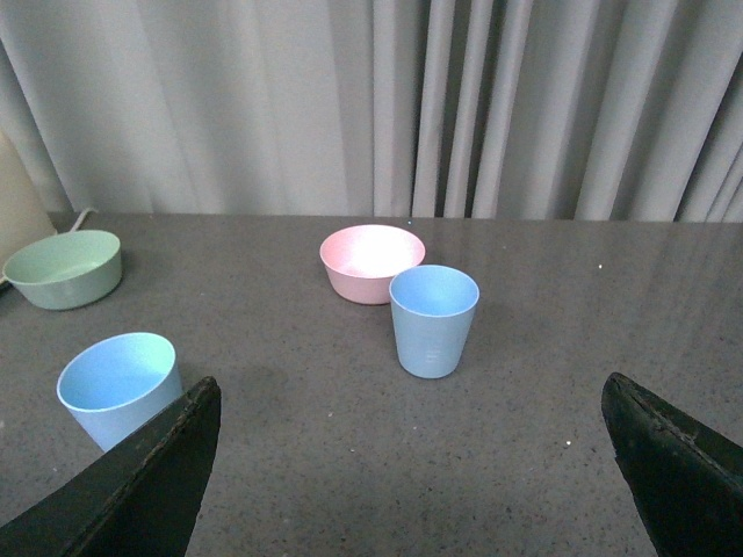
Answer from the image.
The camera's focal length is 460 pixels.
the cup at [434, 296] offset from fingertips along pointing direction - 29.6 centimeters
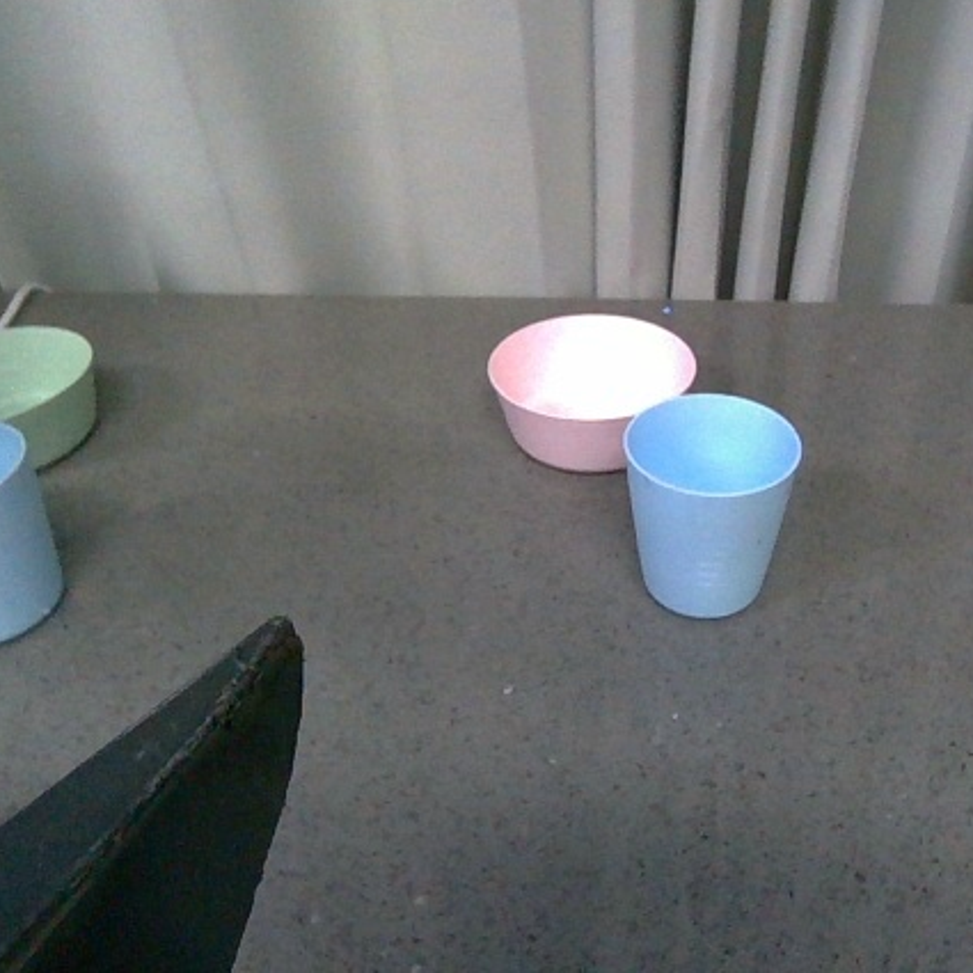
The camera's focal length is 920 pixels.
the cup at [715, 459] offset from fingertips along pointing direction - 29.6 centimeters
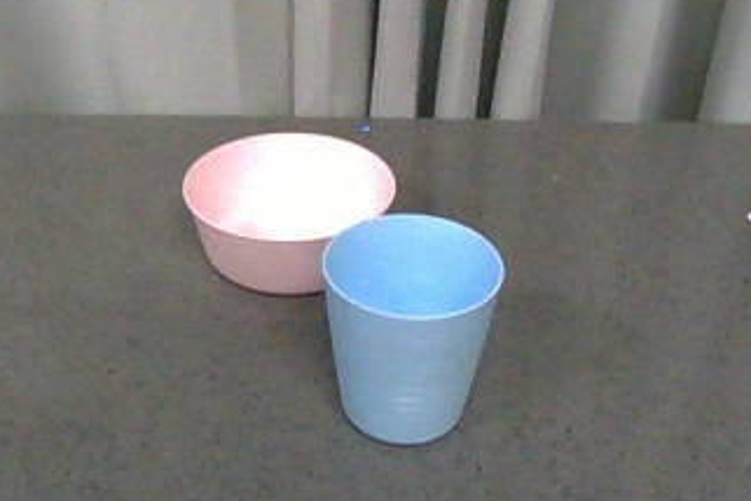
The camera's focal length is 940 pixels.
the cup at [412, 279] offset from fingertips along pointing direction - 29.7 centimeters
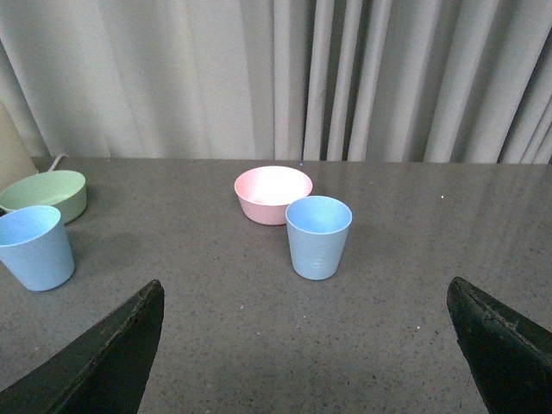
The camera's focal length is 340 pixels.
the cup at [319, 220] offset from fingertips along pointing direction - 29.7 centimeters
